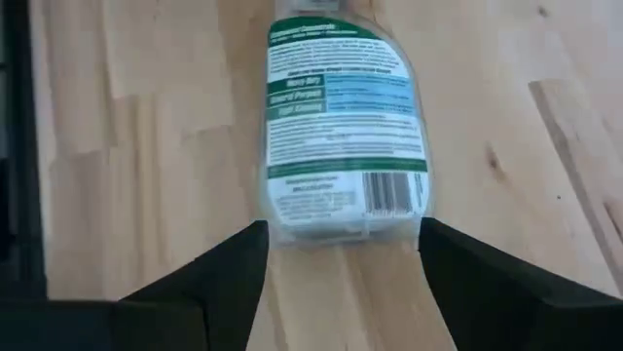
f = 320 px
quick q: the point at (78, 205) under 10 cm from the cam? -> No.
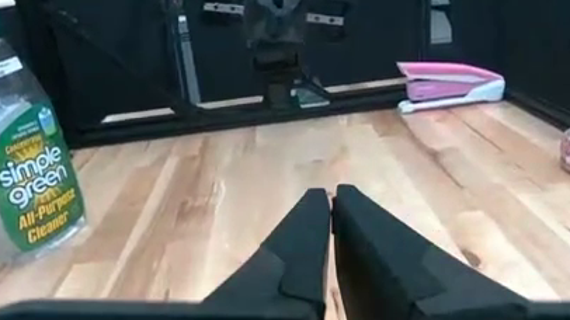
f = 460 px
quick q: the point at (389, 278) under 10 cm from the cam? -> Yes.
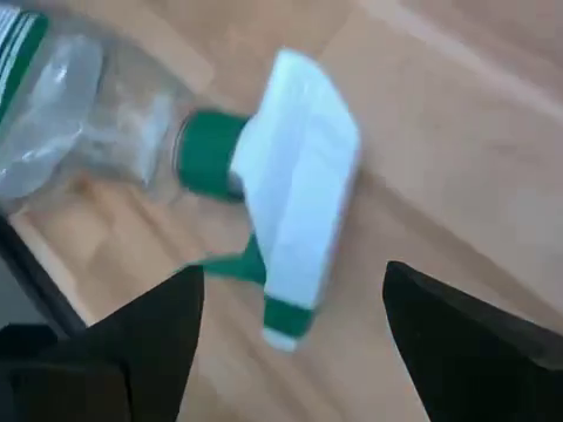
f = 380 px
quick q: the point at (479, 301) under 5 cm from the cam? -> No.
